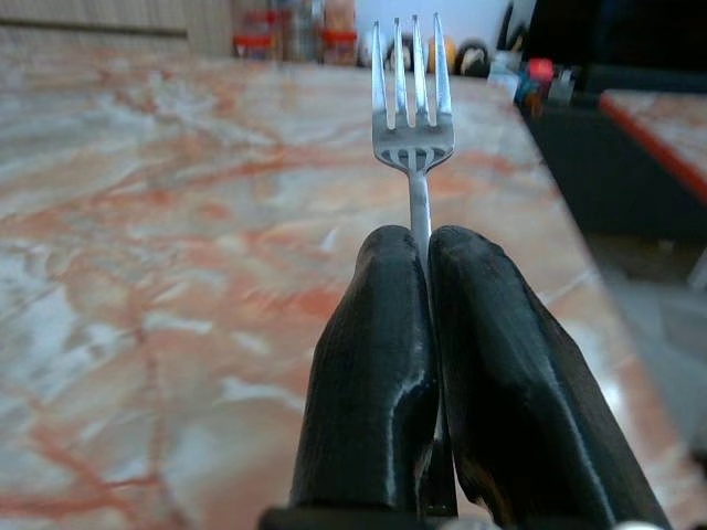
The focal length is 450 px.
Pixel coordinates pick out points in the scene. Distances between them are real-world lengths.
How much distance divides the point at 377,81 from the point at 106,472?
0.550ft

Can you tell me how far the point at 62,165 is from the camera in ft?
1.25

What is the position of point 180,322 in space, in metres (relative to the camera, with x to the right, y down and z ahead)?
(-0.087, 0.033, 0.225)

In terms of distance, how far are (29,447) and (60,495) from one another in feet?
0.09

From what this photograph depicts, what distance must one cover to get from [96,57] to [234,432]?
85.9 cm

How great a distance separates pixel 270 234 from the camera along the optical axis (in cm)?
29.7

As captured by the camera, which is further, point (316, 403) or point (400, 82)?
point (400, 82)

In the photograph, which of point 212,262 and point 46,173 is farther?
point 46,173

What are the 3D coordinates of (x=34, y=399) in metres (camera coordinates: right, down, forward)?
(-0.132, 0.059, 0.184)

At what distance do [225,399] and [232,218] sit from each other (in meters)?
0.16

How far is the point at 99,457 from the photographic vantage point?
165mm

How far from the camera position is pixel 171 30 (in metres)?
1.09

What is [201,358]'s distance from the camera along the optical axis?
0.21m

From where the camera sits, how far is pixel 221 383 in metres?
0.19

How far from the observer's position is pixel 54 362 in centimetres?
20.1

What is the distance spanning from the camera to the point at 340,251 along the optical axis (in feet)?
0.93

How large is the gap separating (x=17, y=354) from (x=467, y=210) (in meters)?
0.28

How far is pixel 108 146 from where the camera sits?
0.42 m

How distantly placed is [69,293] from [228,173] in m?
0.17

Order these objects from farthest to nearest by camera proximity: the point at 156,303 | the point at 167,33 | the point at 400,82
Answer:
the point at 167,33, the point at 156,303, the point at 400,82

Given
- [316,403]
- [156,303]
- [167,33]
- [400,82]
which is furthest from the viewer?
[167,33]

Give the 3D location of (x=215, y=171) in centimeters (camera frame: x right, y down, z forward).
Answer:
(-11.7, -7.4, 38.0)

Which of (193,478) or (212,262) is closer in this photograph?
(193,478)
